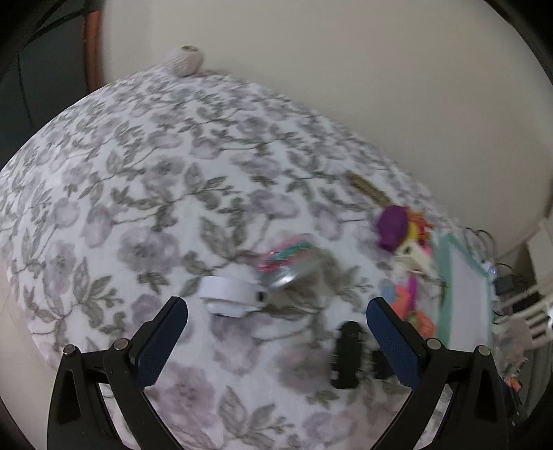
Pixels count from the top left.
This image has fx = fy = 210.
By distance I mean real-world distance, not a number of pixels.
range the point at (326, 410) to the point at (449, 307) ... 253 millimetres
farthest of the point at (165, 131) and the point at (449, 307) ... the point at (165, 131)
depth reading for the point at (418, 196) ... 406 millimetres
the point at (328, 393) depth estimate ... 178 millimetres
